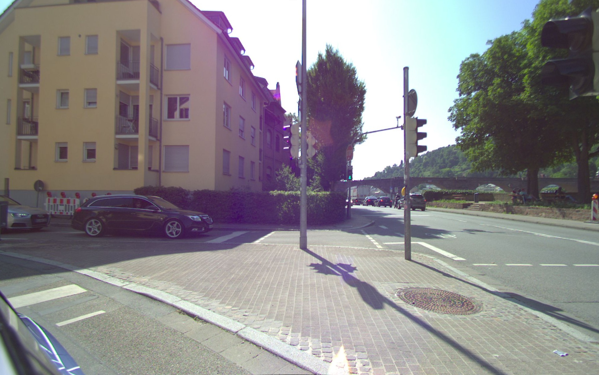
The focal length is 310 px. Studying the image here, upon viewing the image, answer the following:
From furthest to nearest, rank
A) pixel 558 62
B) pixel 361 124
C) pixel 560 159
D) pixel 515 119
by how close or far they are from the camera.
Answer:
1. pixel 560 159
2. pixel 515 119
3. pixel 361 124
4. pixel 558 62

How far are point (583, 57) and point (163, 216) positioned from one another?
10.6 meters

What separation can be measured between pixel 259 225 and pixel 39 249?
8.83 meters

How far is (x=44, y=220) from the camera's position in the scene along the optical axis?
462 inches

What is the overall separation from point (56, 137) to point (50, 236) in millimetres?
8433

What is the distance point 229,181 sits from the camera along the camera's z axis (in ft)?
64.0

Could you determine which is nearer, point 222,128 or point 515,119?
point 222,128

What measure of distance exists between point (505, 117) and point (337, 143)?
15670 millimetres

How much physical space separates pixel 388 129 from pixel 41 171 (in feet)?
61.6

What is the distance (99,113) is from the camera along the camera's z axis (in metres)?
16.4

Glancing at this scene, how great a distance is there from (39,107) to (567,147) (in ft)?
136

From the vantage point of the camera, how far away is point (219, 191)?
15704 millimetres

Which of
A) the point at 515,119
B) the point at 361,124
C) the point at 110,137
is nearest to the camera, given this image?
the point at 110,137

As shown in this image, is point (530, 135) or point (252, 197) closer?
point (252, 197)

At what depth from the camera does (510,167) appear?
2868 cm

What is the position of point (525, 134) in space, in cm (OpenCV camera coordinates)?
(2137, -465, 2886)

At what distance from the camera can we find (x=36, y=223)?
37.5 feet

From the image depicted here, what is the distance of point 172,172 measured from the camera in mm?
17288

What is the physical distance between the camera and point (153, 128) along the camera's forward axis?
17319 millimetres

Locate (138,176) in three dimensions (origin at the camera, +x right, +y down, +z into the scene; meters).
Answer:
(-8.05, -0.52, 16.04)

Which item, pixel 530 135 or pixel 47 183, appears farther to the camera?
pixel 530 135

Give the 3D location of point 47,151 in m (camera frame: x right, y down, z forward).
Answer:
(-13.21, -1.84, 16.65)

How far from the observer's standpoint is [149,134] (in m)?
16.9
